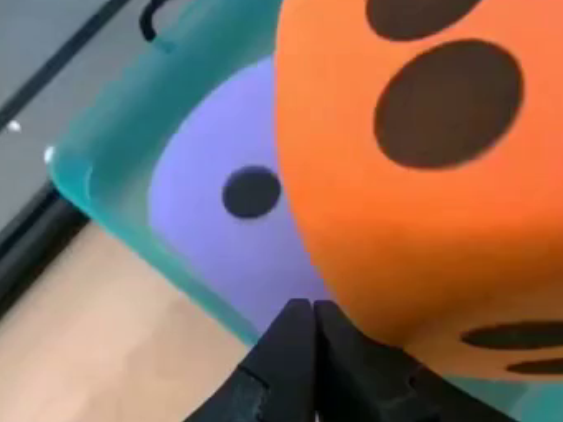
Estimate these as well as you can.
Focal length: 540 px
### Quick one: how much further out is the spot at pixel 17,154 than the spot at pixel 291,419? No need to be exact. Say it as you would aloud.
One hundred twenty-nine centimetres.

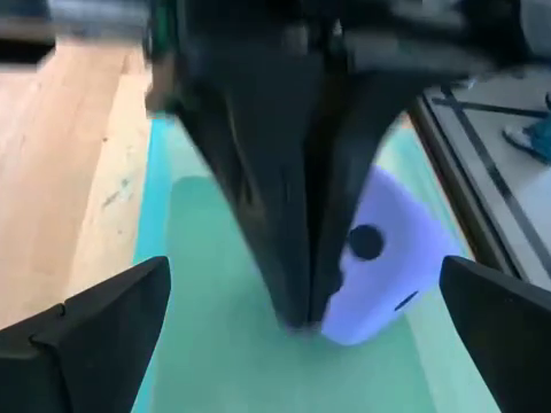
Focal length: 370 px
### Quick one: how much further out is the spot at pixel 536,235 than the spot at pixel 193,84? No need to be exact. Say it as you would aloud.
One hundred thirty-seven centimetres.

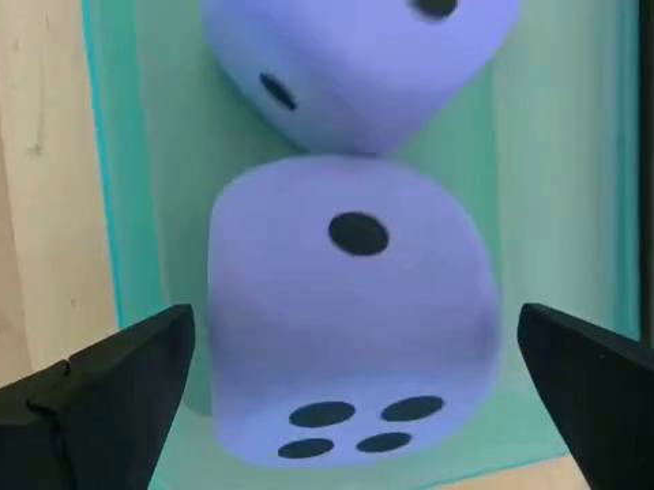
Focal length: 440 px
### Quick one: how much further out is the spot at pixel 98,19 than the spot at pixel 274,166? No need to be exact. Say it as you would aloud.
Four centimetres.

